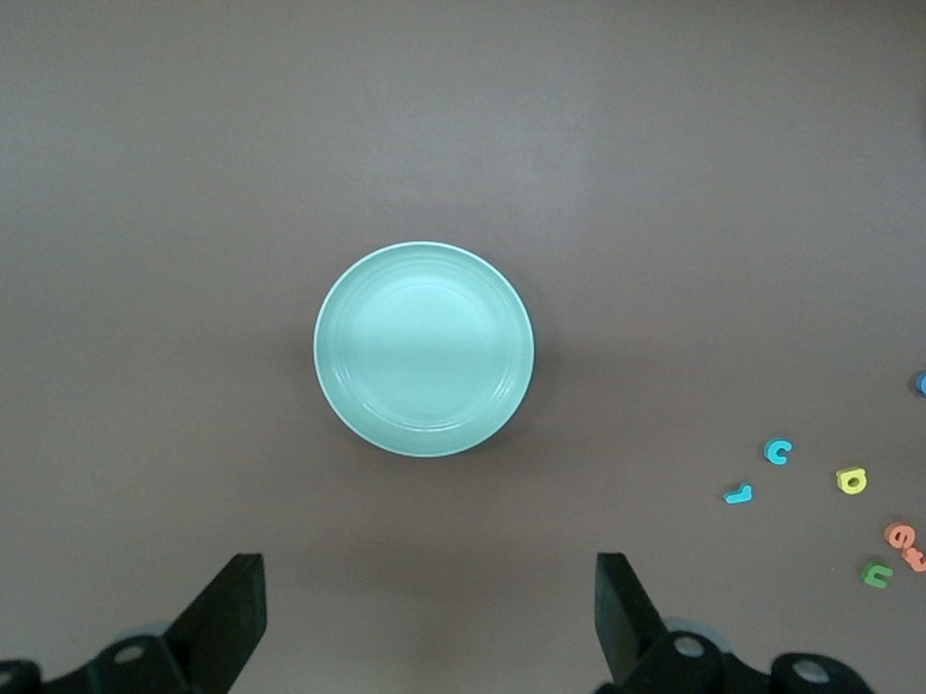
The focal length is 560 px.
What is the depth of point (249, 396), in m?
0.542
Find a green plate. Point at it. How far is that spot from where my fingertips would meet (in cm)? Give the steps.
Where the fingertips would meet: at (432, 565), depth ≈ 16.4 cm
Green plate: at (423, 328), depth ≈ 52.2 cm
Forward = object depth − fingertip depth = 52.2 − 16.4 = 35.8 cm
Right of the fingertips ≈ -3.1 cm
Down from the fingertips ≈ -8.5 cm
Straight-line distance = √(forward² + right² + down²) = √(35.8² + (-3.1)² + (-8.5)²) = 36.9 cm
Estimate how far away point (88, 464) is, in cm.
55.7
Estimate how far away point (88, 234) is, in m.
0.512
